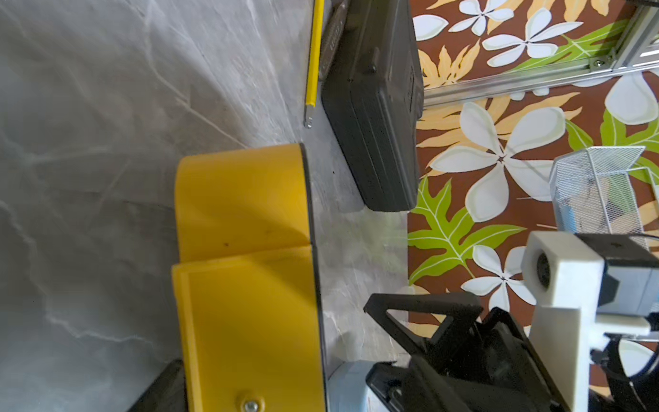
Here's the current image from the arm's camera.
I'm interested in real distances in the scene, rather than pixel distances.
Q: How far from the spot at (611, 403) is the spot at (653, 297)?
A: Best guess: 9.0 cm.
Q: Need to know if the spot at (547, 90) is further from the camera than the spot at (59, 114).
A: yep
Q: Which lies at a shorter distance from the camera: the spot at (611, 403) or the spot at (102, 203)?
A: The spot at (102, 203) is closest.
